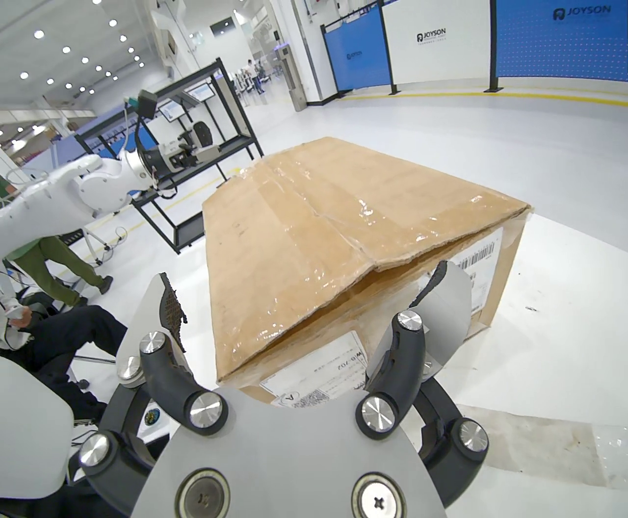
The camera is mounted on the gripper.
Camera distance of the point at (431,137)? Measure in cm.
roughly 193 cm
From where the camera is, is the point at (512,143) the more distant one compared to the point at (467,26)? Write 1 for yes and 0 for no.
0
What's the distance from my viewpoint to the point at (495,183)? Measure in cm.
roughly 127 cm
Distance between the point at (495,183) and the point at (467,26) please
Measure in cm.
roughly 209 cm
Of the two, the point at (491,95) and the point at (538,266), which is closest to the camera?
the point at (538,266)
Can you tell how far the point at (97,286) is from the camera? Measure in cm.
roughly 214 cm
